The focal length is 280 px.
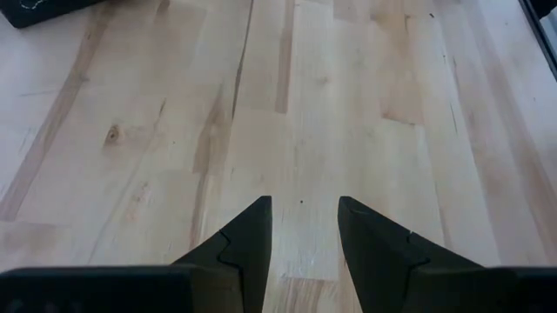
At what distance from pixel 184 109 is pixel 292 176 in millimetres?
101

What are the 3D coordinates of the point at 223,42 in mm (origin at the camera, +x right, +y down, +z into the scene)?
(-54, -109, 261)

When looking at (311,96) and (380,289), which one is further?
(311,96)

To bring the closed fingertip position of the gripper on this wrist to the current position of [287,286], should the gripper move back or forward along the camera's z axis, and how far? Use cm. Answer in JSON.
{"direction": "forward", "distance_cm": 7.3}

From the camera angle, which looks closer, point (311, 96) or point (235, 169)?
point (235, 169)

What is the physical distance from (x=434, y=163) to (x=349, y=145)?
79 mm

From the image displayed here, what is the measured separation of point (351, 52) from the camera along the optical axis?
0.939ft

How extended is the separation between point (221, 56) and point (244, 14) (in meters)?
0.063

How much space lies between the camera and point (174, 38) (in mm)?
252

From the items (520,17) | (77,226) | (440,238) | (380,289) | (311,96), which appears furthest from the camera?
(520,17)

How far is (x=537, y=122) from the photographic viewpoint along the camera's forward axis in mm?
294

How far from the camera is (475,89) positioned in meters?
0.298

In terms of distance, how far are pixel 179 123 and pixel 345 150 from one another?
0.444 feet

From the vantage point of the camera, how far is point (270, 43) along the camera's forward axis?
27.2cm

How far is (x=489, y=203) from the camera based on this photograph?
23.9 centimetres

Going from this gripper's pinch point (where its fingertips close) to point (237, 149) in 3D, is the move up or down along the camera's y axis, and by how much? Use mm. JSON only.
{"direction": "up", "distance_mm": 27}

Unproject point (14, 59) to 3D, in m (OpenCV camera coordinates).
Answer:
(-0.205, -0.077, 0.215)

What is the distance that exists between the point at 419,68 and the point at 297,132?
163mm

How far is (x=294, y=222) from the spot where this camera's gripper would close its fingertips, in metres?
0.096

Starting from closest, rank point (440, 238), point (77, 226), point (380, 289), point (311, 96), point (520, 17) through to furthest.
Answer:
point (380, 289), point (77, 226), point (440, 238), point (311, 96), point (520, 17)

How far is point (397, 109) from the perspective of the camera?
265 millimetres

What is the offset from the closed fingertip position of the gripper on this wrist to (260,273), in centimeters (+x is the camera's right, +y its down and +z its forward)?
(-1.6, 1.3, -3.1)

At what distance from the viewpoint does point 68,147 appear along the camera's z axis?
0.639 ft

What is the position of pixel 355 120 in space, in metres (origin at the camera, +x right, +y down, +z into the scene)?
(0.066, -0.034, 0.250)

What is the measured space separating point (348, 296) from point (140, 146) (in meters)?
0.179

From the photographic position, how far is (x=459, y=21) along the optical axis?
34.6cm

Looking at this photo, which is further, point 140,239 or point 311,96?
point 311,96
